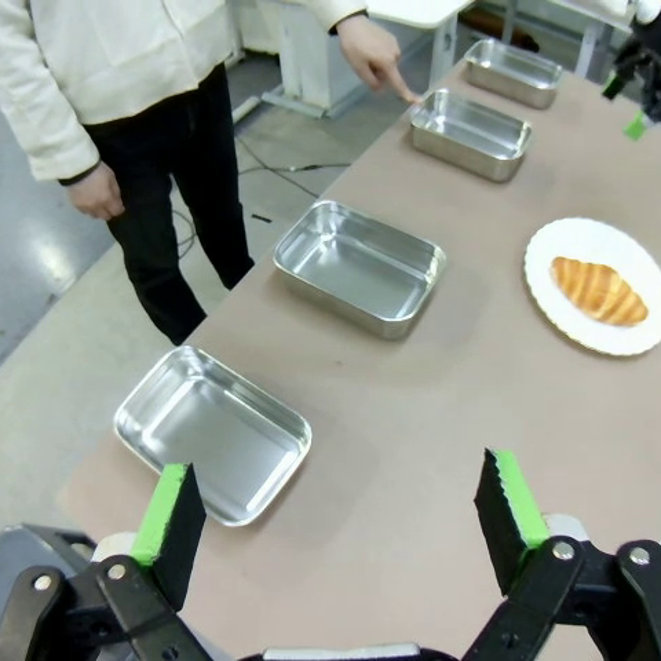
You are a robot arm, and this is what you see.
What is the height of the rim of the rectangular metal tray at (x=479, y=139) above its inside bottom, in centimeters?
4.9

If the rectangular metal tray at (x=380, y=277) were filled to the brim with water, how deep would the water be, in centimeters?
4.8

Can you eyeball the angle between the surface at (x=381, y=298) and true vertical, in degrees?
87

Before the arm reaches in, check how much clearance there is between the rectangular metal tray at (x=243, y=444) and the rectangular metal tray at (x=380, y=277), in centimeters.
12.2

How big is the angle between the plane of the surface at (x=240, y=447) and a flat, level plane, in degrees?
0

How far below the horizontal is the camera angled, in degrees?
59

